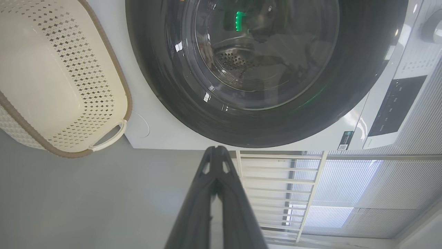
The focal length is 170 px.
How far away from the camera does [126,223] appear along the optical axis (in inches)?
21.97

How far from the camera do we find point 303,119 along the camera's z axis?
1.207 ft

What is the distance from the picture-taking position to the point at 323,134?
0.415m

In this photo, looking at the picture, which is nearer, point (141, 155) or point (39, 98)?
point (39, 98)

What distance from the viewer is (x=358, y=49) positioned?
0.276 meters

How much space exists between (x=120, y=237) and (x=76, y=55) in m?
0.544

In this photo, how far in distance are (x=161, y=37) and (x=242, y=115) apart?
23.1 cm

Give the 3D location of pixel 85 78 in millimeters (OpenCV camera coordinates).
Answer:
(-325, -101, 398)

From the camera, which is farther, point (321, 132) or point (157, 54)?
point (321, 132)

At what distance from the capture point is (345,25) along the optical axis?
0.273 metres

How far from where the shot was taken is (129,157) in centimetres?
58.8

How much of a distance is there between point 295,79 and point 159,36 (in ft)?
0.923

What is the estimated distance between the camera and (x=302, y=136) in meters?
0.384

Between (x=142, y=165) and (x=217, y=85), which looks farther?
(x=142, y=165)

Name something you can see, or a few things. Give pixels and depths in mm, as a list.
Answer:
- dark control panel [397, 104]: 357 mm

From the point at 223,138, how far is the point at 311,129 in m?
0.201

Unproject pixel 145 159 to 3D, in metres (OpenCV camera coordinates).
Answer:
(-0.299, 0.156, 0.675)

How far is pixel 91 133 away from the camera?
36.8 centimetres
